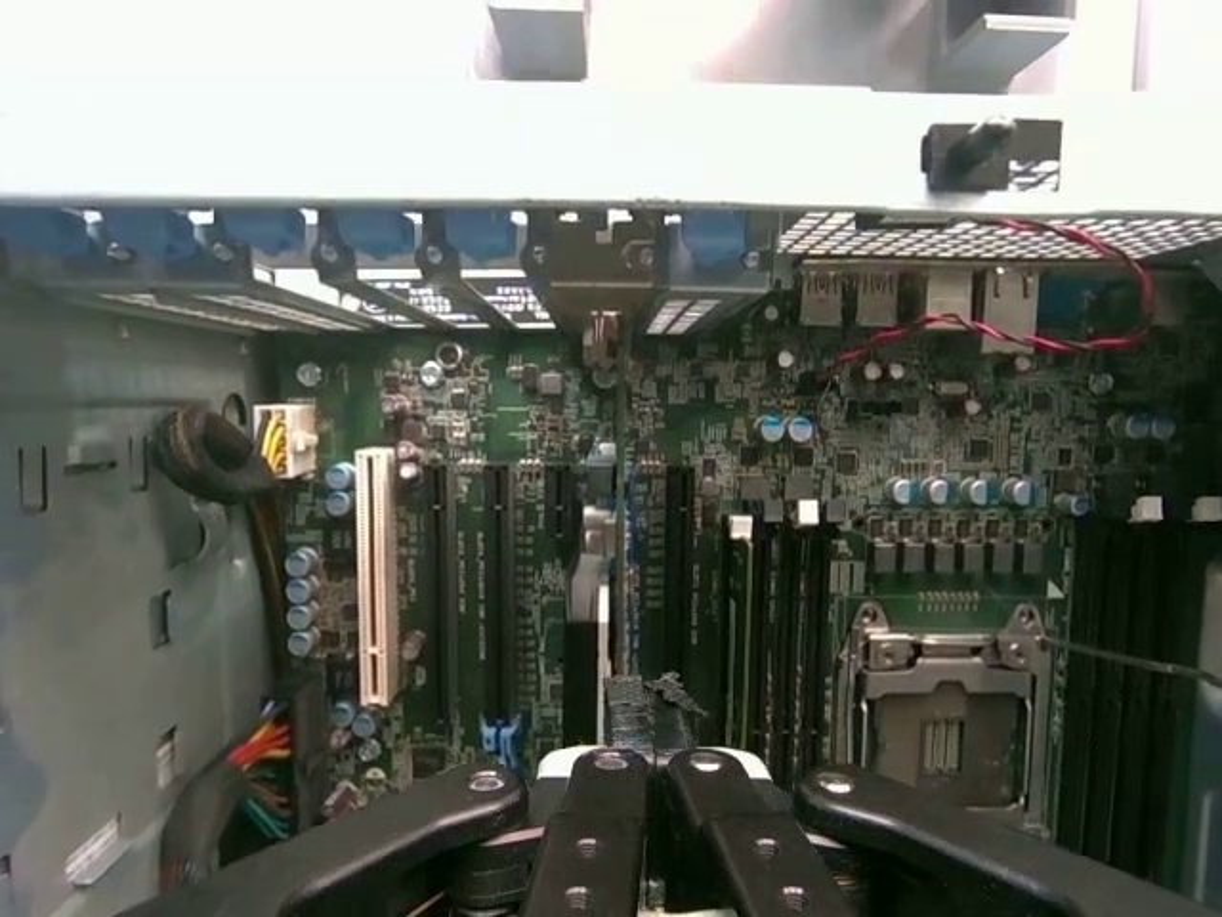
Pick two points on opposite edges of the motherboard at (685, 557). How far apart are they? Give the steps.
Physical size ≈ 27.4 cm
Opposite edges: (290, 548), (1074, 567)
Apparent size = √((1074 - 290)² + (567 - 548)²) = 784 px
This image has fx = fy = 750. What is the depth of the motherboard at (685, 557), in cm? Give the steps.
Distance from the camera = focal length × physical size / apparent size = 750 × 27.4 / 784 = 26.2 cm
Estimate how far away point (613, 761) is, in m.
0.11
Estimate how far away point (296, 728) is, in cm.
24.1
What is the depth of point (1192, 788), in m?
0.27
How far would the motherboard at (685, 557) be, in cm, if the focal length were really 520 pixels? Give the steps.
Distance from the camera = focal length × physical size / apparent size = 520 × 27.4 / 784 = 18.2 cm
